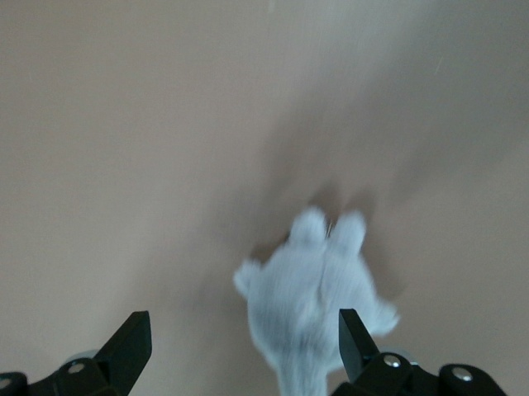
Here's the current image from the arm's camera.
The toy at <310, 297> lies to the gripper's right.
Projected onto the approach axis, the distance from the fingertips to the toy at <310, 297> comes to 5.3 centimeters.
